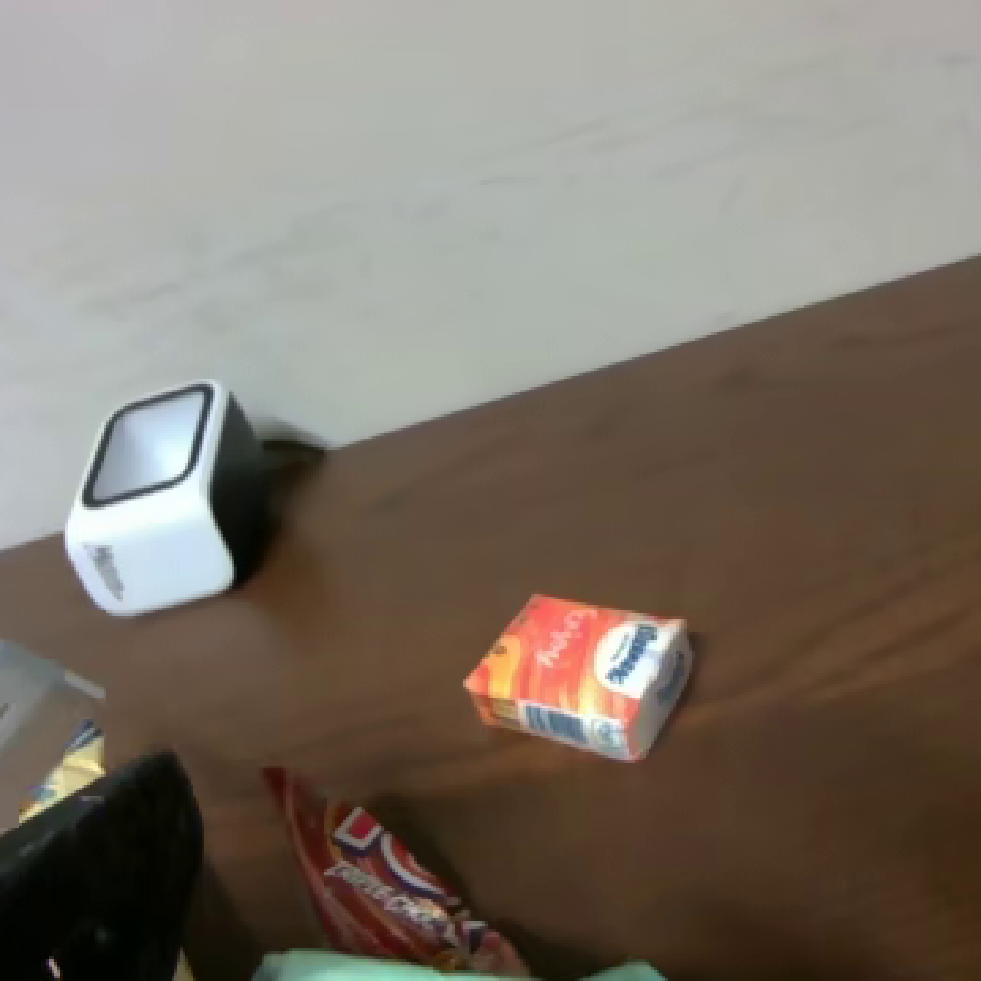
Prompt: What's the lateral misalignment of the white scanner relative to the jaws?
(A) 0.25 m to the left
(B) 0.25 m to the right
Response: (A) 0.25 m to the left

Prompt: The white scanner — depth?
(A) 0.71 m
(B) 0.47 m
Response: (B) 0.47 m

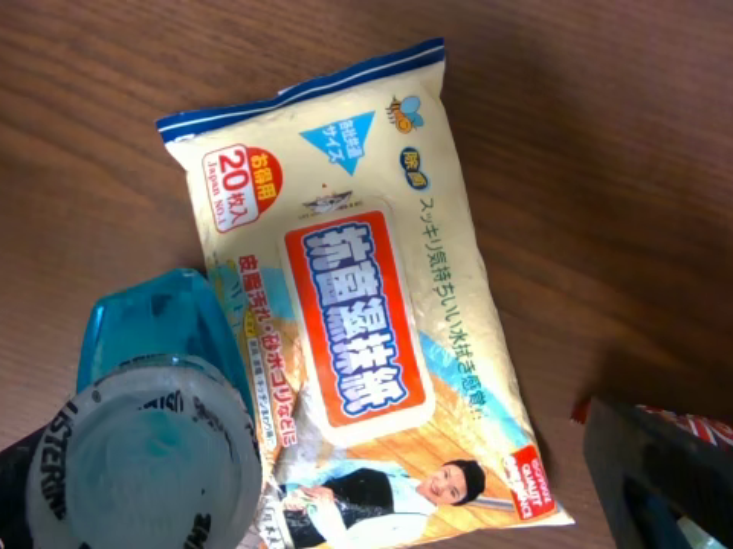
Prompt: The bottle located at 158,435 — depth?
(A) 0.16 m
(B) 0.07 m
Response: (B) 0.07 m

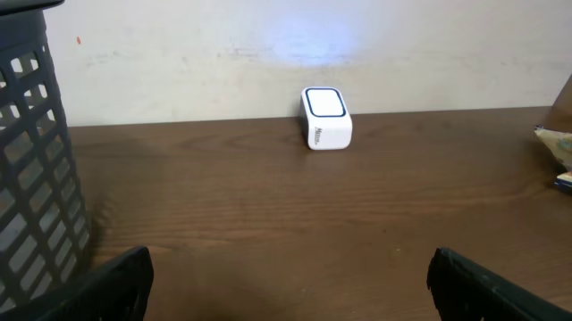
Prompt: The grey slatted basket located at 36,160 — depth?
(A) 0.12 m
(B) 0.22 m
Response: (B) 0.22 m

